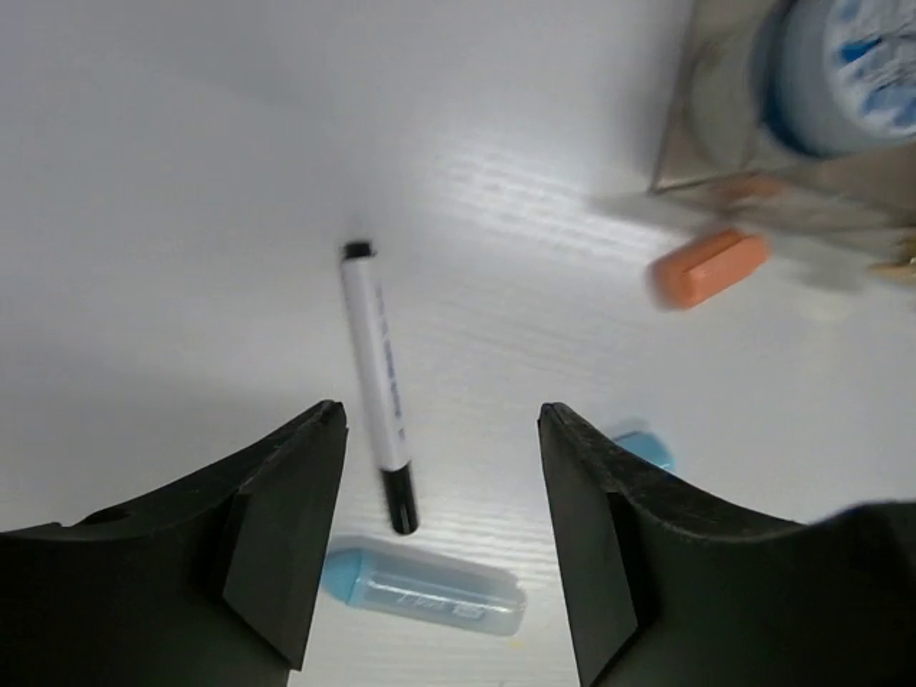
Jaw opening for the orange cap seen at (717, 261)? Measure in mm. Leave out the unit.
24
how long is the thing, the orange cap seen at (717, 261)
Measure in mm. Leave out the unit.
49
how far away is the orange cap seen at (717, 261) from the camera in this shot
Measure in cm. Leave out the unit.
23.9
